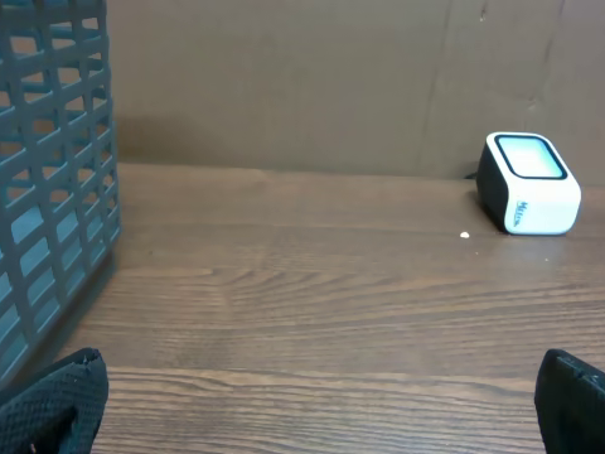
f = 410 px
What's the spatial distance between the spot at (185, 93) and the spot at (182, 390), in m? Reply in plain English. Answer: The spot at (185, 93) and the spot at (182, 390) sit about 0.421 metres from each other.
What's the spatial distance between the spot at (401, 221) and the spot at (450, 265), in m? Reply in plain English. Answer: The spot at (401, 221) and the spot at (450, 265) sit about 0.097 metres from each other.
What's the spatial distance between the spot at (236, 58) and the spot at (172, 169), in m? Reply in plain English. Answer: The spot at (236, 58) and the spot at (172, 169) sit about 0.185 metres from each other.
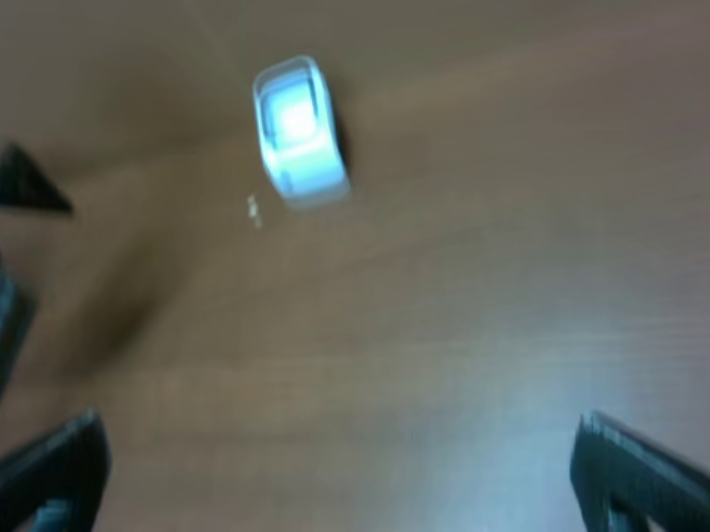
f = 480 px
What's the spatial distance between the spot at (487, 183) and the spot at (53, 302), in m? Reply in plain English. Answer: The spot at (487, 183) and the spot at (53, 302) sit about 0.622 metres from each other.
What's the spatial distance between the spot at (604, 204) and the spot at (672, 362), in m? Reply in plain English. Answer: The spot at (604, 204) and the spot at (672, 362) sit about 0.150 metres from each other.
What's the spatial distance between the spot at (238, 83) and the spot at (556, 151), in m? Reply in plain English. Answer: The spot at (238, 83) and the spot at (556, 151) sit about 0.434 metres from each other.
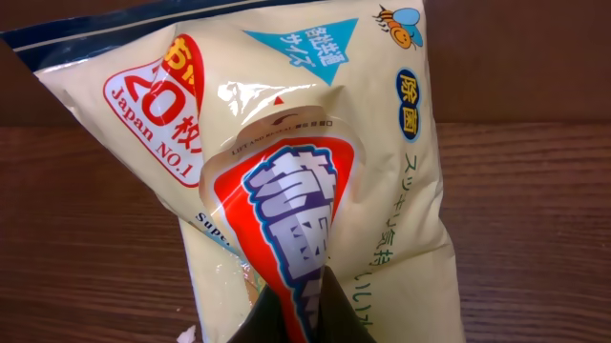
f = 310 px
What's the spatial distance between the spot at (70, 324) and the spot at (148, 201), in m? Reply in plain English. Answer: The spot at (70, 324) and the spot at (148, 201) sit about 0.099 metres from each other.
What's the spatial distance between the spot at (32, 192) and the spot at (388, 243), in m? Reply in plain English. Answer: The spot at (32, 192) and the spot at (388, 243) sit about 0.337 metres from each other.
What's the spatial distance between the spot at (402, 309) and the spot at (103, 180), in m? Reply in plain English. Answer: The spot at (402, 309) and the spot at (103, 180) sit about 0.281 metres from each other.
